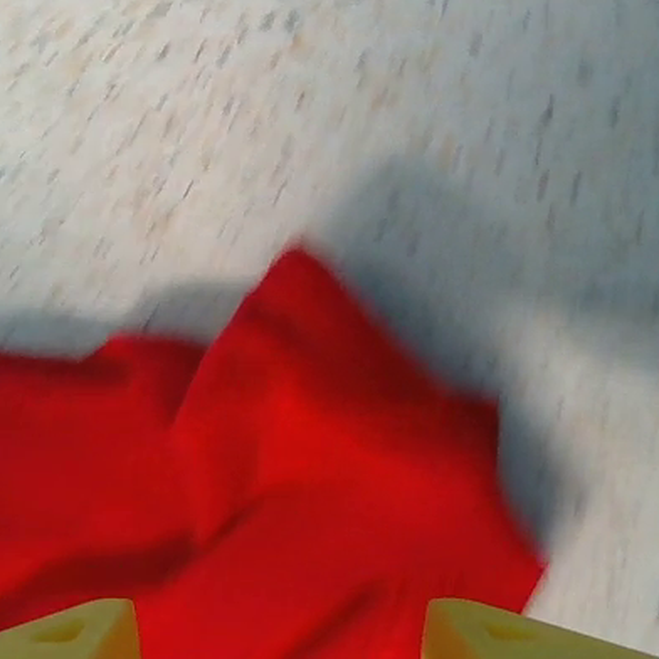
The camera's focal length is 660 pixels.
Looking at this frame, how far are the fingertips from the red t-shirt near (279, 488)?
6.6 cm
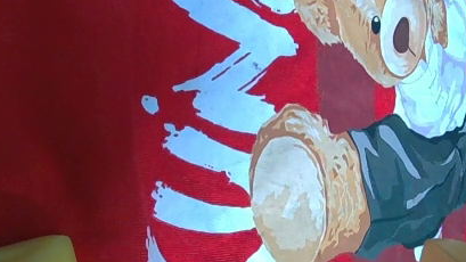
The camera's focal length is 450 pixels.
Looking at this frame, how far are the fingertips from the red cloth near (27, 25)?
6.8 cm
